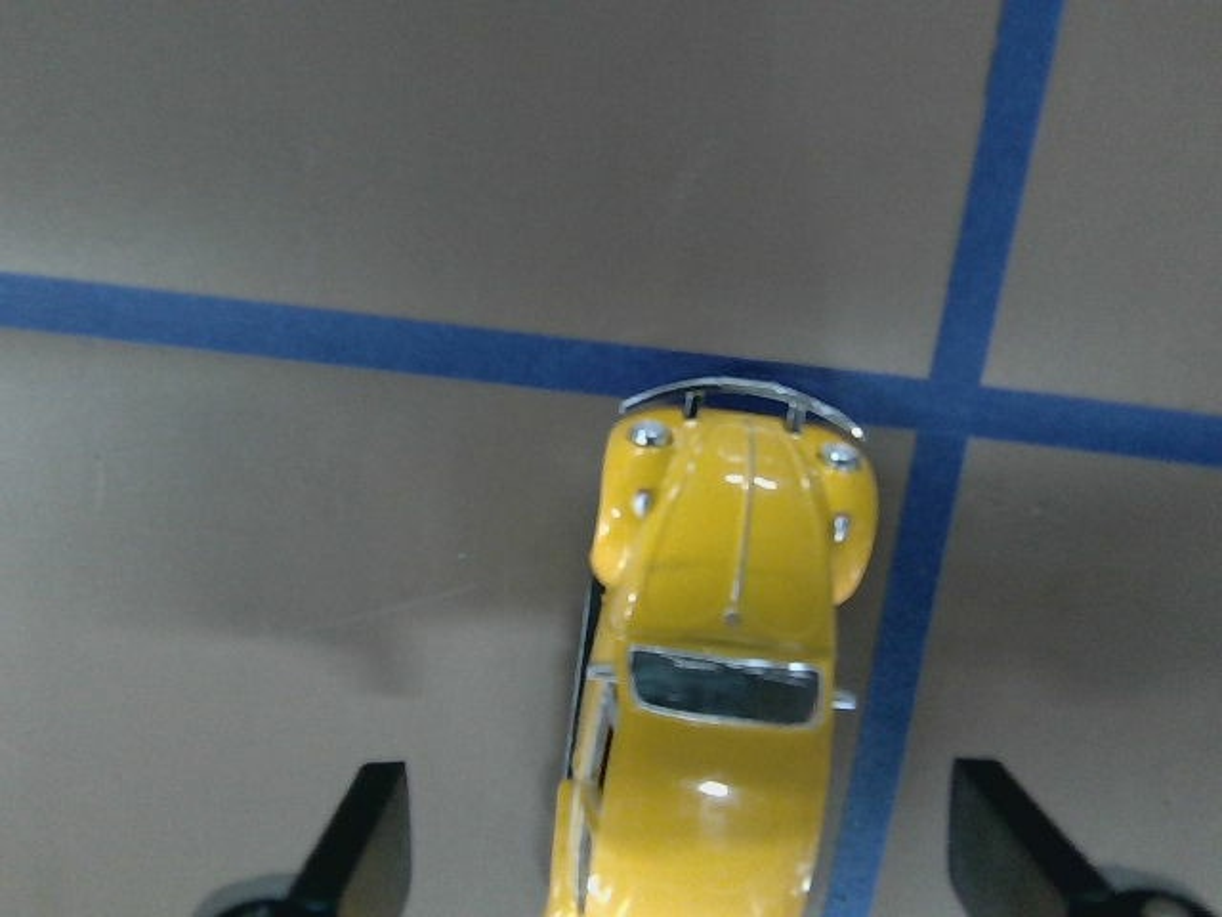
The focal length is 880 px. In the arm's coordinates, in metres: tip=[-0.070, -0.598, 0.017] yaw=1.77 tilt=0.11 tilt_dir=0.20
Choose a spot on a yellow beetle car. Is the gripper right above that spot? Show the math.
Yellow beetle car: at (726, 707)
Where the gripper would land: (684, 779)
Offset right in the image ≈ 0.006 m
Offset up in the image ≈ 0.022 m
Image right, in the arm's axes = (cos(yaw), sin(yaw)) = (cos(1.77), sin(1.77)) = (-0.198, 0.980)
Image up, in the arm's axes = (-sin(yaw), cos(yaw)) = (-0.980, -0.198)
Move = offset right · image right + offset up · image up = 0.006 · (-0.198, 0.980) + 0.022 · (-0.980, -0.198) = (-0.023, 0.002) m
Goal = tip + move = (-0.070, -0.598) + (-0.023, 0.002) = (-0.093, -0.596) m
Length of the move = √((-0.023)² + 0.002²) = 0.023 m
Lined up (within 0.02 m)? 0.023 ≥ 0.02, so no
